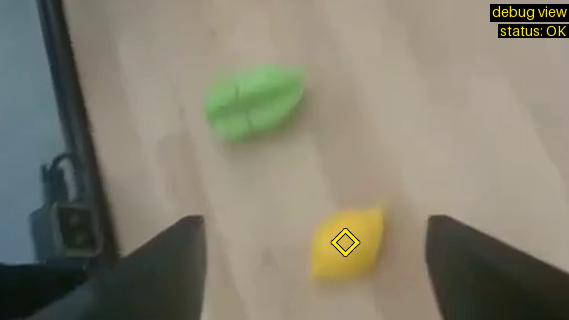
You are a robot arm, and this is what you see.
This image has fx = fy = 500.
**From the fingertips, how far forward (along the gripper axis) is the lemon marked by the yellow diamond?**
0.183 m.

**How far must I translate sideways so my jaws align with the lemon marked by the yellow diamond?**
0.029 m right.

